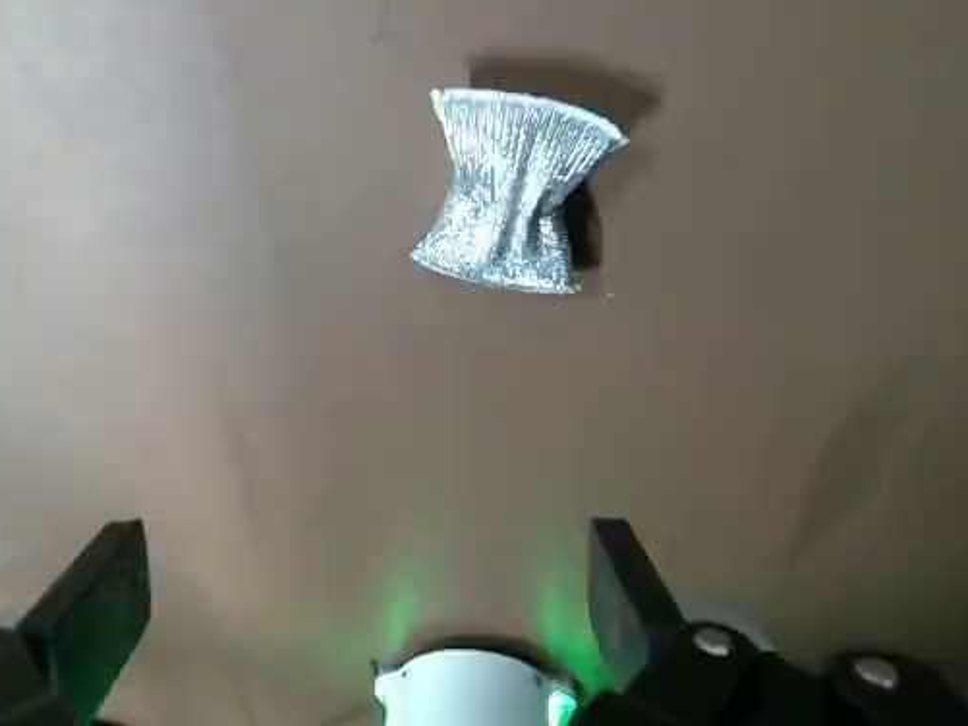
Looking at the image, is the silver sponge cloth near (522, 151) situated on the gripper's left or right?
right
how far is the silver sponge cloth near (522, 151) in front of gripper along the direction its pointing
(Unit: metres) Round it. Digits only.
0.22
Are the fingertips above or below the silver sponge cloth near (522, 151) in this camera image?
below
